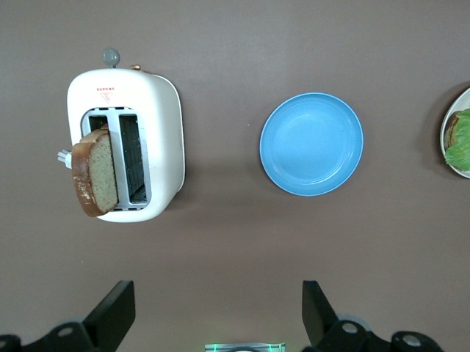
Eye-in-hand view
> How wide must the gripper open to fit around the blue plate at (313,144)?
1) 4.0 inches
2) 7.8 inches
2
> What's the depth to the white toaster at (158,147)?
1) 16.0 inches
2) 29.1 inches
1
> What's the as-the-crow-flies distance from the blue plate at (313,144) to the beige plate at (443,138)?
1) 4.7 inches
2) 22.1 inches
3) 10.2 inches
3
